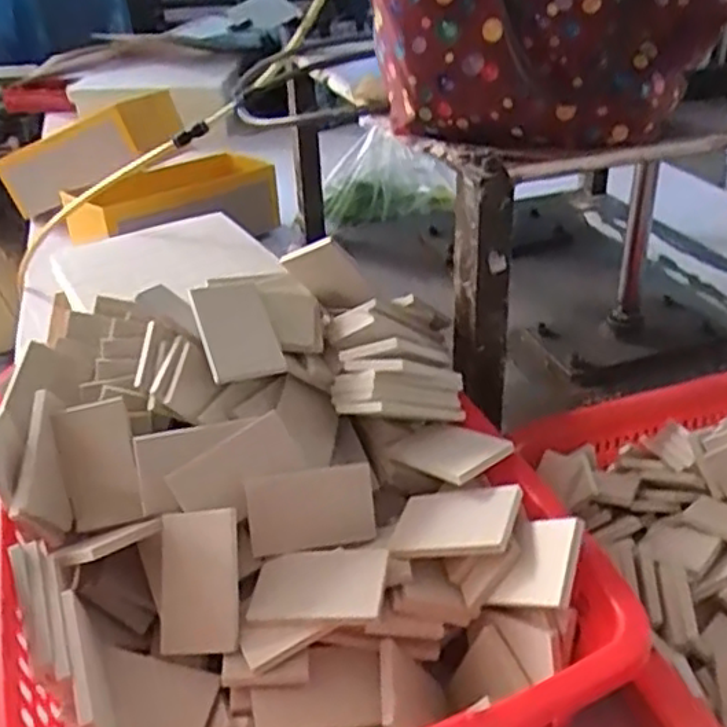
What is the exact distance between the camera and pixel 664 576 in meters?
0.550

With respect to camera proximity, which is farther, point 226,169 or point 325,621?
point 226,169

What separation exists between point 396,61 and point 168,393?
300 millimetres

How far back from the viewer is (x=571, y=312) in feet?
3.140

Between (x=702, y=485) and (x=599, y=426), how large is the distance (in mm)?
93

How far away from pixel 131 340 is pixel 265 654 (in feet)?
0.852

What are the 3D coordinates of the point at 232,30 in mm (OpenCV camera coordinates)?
(-370, -943, 2156)

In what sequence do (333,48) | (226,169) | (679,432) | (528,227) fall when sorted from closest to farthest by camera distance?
(679,432), (333,48), (528,227), (226,169)

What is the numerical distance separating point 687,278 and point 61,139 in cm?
100.0

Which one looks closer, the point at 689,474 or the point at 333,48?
the point at 689,474

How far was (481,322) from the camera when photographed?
616mm

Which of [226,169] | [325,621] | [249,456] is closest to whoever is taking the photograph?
[325,621]

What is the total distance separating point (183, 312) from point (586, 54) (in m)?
0.370

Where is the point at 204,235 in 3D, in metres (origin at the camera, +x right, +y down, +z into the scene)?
(-0.210, -0.169, 1.018)

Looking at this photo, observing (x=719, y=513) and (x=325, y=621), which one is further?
(x=719, y=513)

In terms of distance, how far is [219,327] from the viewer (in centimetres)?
60.0

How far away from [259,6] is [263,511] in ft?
6.311

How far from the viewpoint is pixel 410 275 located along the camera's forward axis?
40.33 inches

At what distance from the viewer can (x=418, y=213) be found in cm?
121.2

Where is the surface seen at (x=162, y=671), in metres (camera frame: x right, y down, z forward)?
(-0.135, 0.206, 0.538)

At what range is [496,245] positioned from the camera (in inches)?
23.12

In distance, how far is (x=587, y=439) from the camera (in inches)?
25.96

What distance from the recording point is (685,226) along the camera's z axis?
1087 millimetres
